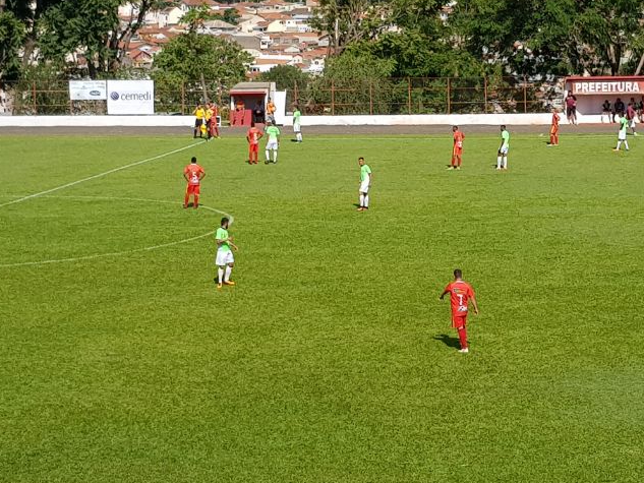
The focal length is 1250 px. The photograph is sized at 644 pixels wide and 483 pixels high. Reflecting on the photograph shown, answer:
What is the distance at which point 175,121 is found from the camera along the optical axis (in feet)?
228

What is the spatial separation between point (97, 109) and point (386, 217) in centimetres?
4033

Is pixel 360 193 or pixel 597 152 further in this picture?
pixel 597 152

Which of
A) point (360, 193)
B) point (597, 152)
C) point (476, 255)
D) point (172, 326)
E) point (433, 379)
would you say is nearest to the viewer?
point (433, 379)

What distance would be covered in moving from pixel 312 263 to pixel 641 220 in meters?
10.4

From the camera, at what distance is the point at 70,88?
72920 mm

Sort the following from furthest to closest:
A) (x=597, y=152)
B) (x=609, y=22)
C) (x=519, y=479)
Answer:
(x=609, y=22), (x=597, y=152), (x=519, y=479)

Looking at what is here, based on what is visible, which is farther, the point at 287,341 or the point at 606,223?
the point at 606,223

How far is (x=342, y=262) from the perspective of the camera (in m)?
30.2

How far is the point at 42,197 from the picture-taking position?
42387 mm

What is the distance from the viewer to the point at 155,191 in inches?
1701

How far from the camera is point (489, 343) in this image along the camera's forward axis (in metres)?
22.8

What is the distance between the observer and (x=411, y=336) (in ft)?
76.9

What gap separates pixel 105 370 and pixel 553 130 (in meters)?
35.9

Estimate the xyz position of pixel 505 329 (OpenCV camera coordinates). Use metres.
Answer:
(3.48, 1.68, 23.65)

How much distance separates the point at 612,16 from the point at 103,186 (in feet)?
140

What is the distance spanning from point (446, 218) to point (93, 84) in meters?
40.8

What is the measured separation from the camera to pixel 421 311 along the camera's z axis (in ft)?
82.8

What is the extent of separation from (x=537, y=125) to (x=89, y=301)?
41.4 m

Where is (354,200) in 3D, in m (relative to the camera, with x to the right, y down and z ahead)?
(1.04, -1.30, 39.86)

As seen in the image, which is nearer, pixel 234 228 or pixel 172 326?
pixel 172 326

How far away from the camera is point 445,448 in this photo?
17.6 meters

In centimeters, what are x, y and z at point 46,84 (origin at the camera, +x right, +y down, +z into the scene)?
(-1638, -936, 7594)
